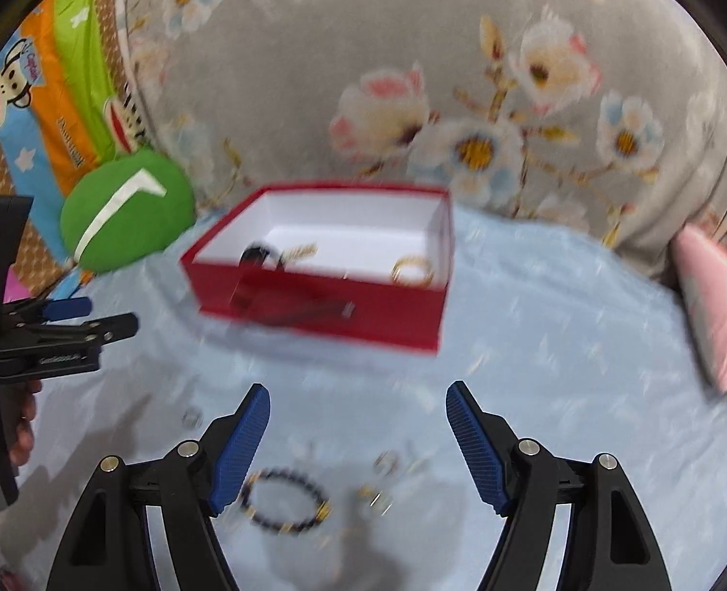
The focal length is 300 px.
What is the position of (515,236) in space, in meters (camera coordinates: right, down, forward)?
(0.269, -0.109, 0.476)

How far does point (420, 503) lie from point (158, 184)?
767 mm

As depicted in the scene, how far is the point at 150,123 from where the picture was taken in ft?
1.636

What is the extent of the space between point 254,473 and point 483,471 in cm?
21.3

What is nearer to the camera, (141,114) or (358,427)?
(358,427)

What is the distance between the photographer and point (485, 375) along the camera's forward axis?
0.293m

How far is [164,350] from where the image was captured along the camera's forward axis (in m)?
0.321

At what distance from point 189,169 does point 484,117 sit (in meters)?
0.645

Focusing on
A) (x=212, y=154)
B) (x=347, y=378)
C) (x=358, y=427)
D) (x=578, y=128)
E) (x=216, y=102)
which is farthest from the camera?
(x=212, y=154)

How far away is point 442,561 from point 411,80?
0.591 m

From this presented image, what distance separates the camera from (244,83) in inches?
16.46

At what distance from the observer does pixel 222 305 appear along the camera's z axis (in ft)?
1.192

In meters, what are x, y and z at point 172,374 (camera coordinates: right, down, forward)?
(-0.225, 0.090, 0.290)

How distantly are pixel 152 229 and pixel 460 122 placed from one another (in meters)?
0.672

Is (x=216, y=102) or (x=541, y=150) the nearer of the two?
(x=541, y=150)

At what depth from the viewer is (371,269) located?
1.411 ft

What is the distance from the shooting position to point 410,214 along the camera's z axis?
1.568 feet

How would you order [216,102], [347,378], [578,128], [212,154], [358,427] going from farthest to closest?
1. [212,154]
2. [216,102]
3. [578,128]
4. [347,378]
5. [358,427]

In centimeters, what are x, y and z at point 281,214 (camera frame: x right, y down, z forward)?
(-15.3, -15.3, 53.5)

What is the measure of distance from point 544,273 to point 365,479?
402mm

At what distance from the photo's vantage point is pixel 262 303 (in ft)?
1.098

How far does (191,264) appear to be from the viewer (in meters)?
0.325

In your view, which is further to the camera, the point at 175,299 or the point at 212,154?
the point at 212,154
